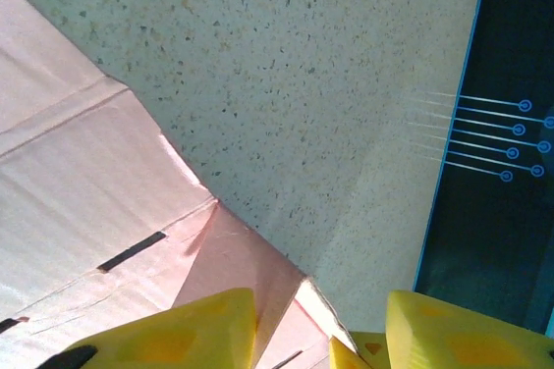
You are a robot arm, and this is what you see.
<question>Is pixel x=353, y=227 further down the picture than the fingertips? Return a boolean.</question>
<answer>false</answer>
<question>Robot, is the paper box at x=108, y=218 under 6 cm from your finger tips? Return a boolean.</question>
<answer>false</answer>
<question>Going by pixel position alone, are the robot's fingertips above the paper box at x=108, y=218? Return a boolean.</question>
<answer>false</answer>
